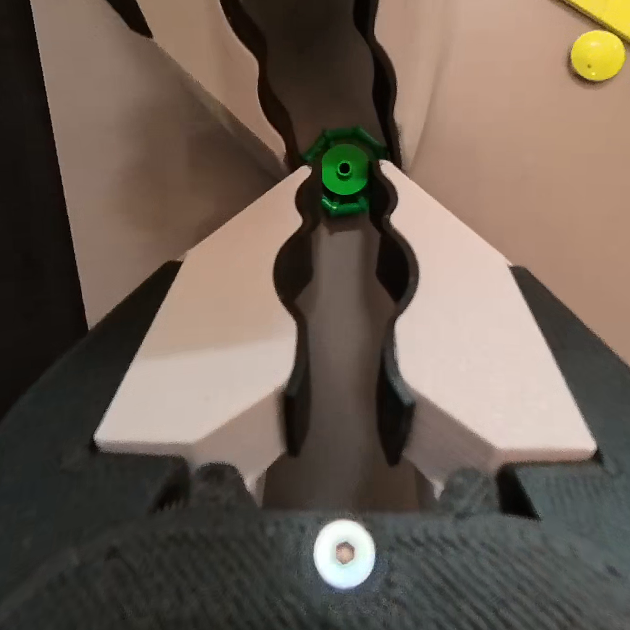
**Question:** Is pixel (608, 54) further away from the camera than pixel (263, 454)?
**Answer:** Yes

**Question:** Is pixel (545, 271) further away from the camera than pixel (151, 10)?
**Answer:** Yes

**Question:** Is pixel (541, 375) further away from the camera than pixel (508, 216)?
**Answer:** No

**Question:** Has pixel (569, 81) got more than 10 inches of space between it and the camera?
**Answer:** No

